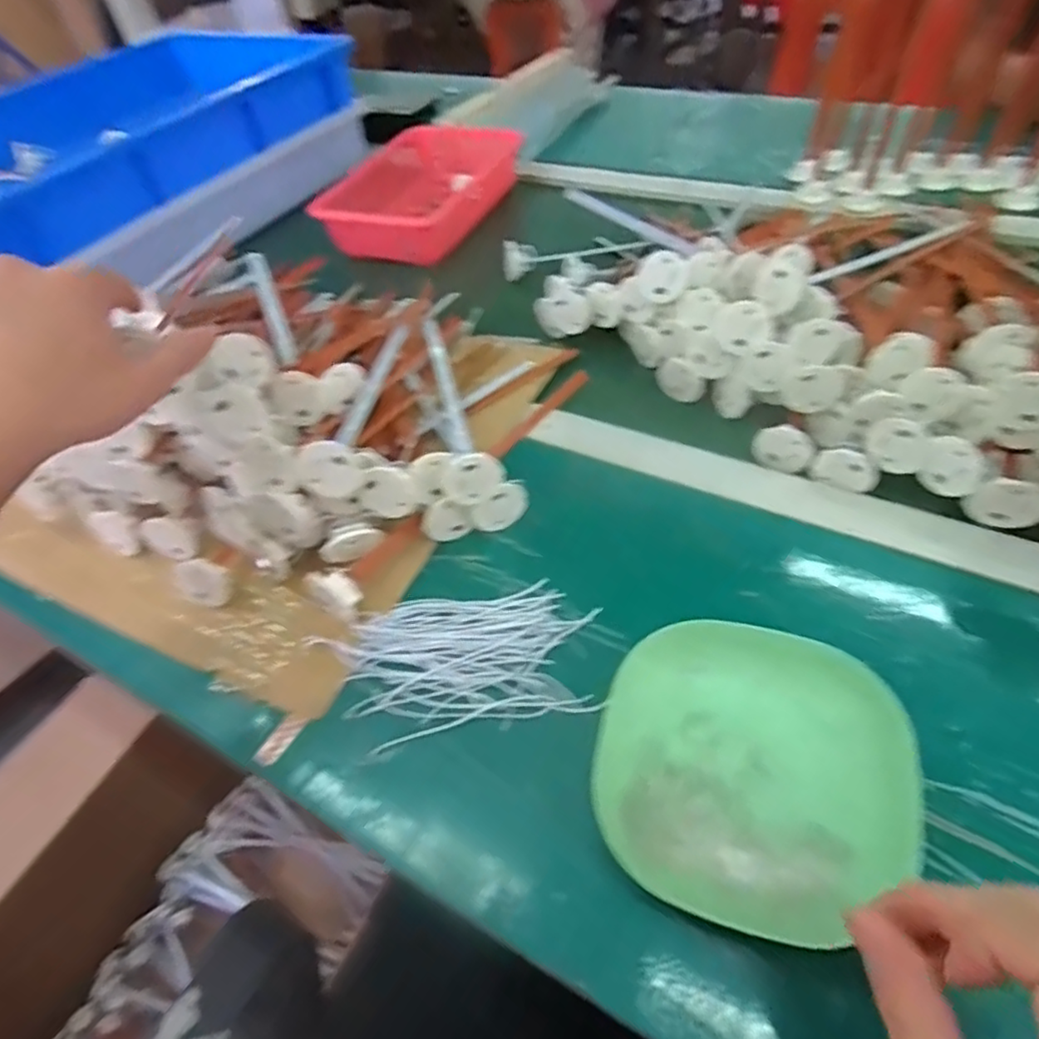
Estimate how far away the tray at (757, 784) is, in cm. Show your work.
Edge pixels: (589, 784), (923, 784)
True size ≈ 16.5 cm
Apparent size = 923 − 589 = 334 px
Focal length ≈ 640 px
Distance from the camera = focal length × true size ÷ apparent size = 640 × 16.5 ÷ 334 = 31.6 cm
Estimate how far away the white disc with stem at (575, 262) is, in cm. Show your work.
Edge pixels: (502, 246), (649, 246)
True size ≈ 16.0 cm
Apparent size = 649 − 502 = 147 px
Distance from the camera = focal length × true size ÷ apparent size = 640 × 16.0 ÷ 147 = 69.7 cm
